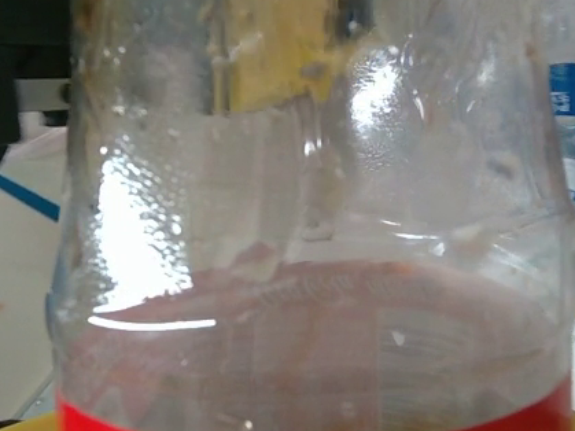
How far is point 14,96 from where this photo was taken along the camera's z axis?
13.7 centimetres

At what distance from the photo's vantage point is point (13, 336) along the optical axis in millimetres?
725

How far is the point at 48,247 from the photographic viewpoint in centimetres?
70.0

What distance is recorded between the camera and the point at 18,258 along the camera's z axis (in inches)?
27.13

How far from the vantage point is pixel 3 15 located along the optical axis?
13.3cm

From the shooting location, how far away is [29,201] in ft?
2.192
